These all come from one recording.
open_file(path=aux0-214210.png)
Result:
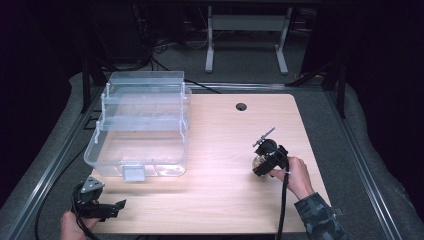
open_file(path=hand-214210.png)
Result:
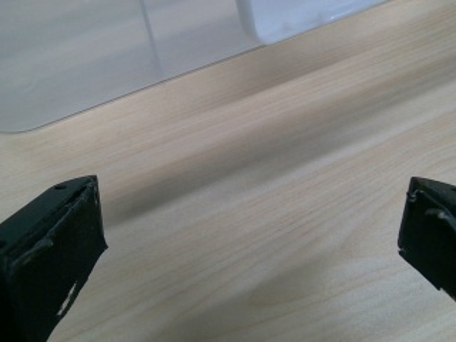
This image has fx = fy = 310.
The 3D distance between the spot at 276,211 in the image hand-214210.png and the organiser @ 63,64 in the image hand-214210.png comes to 13.4 cm.
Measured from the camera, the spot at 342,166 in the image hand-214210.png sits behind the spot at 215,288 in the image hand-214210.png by 2.0 cm.
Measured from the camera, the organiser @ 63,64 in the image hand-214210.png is 16.2 cm away.
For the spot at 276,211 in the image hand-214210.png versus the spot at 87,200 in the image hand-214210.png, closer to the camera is the spot at 87,200 in the image hand-214210.png.
